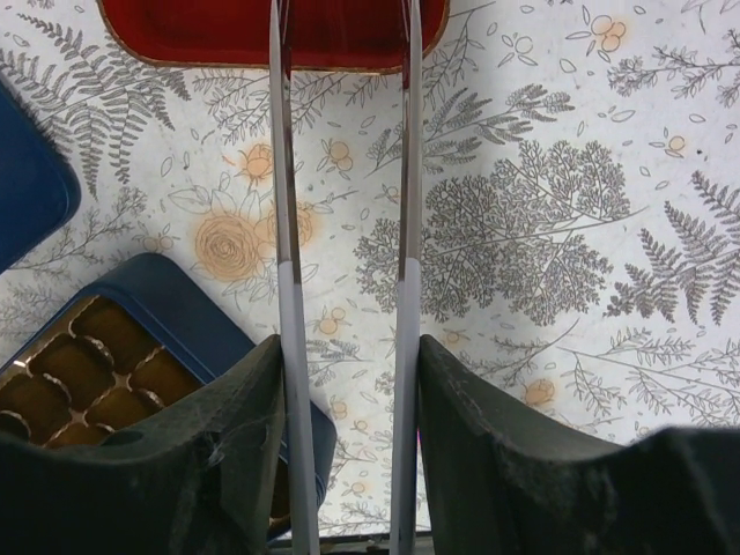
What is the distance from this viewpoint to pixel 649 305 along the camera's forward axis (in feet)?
0.963

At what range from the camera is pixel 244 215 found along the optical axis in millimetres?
290

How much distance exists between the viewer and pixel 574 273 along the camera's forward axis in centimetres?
29.0

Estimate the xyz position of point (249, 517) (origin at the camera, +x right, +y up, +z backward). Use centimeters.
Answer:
(-2.2, -4.4, -9.0)

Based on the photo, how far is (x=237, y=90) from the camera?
0.870 ft

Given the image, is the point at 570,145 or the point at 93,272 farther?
the point at 93,272

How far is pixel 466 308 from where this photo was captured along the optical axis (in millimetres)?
301

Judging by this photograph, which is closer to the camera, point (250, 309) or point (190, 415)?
point (190, 415)

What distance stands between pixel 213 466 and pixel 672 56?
28.0 cm

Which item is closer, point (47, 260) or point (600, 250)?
point (600, 250)

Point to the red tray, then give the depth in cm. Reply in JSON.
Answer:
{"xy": [206, 35], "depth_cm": 25.5}

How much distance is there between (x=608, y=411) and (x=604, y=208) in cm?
13.3

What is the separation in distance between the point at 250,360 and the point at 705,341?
291 millimetres

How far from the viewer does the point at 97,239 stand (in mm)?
301

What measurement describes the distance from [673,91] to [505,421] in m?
0.243

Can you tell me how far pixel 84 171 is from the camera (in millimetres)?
287

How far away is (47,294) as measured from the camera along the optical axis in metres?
0.317

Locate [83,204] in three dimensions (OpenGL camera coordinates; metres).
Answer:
(-0.172, 0.044, -0.294)
